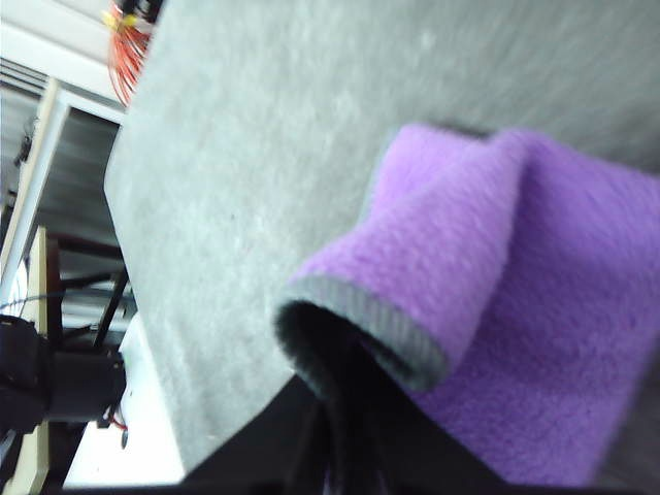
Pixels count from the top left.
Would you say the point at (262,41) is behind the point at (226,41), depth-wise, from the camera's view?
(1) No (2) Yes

1

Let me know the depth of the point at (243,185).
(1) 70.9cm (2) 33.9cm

2

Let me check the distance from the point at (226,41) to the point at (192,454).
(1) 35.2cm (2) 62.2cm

1

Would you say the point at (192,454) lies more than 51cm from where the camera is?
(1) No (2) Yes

1

